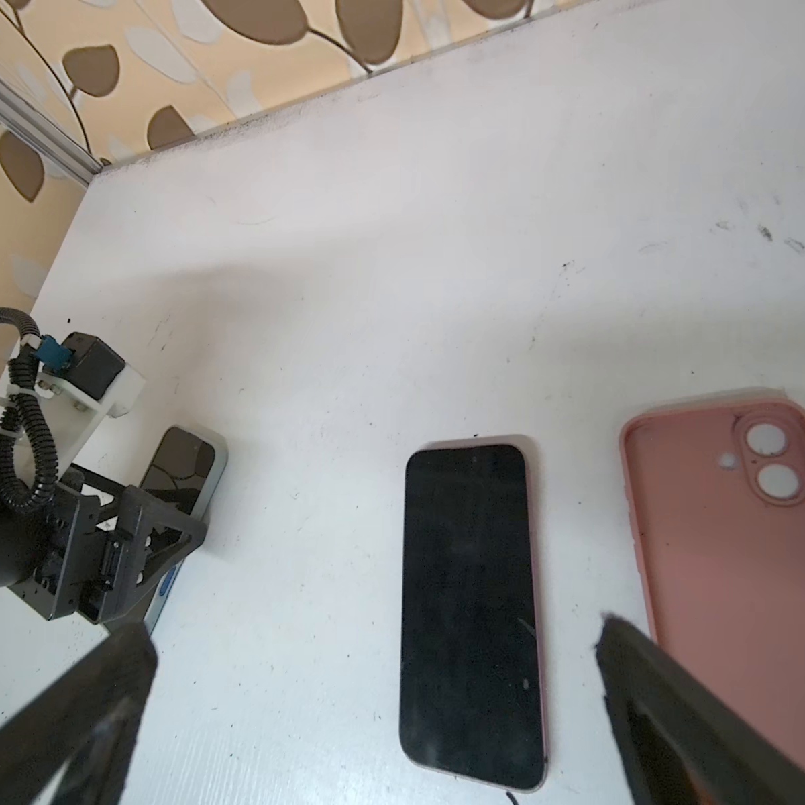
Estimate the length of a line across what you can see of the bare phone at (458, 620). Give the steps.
Actual size: about 7.0 cm
Edge pixels: (401, 625), (536, 615)
Size in the image = sqrt((536 - 401)^2 + (625 - 615)^2) = 135 px
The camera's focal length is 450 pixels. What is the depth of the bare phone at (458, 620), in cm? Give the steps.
Distance from the camera = focal length * actual size / size in the image = 450 * 7.0 / 135 = 23.3 cm
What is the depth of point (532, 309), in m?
0.281
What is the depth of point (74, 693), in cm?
7.6
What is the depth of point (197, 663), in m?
0.302
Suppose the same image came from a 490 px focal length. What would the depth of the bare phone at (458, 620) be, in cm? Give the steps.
Distance from the camera = focal length * actual size / size in the image = 490 * 7.0 / 135 = 25.4 cm
